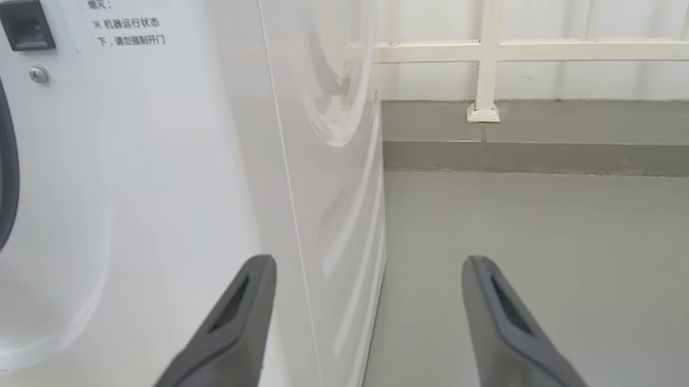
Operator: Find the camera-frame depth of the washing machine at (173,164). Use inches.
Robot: 8.6 in
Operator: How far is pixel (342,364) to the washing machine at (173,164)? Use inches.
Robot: 11.6 in
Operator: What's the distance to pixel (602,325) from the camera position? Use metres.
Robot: 0.657 m
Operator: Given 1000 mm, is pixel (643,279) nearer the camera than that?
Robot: yes
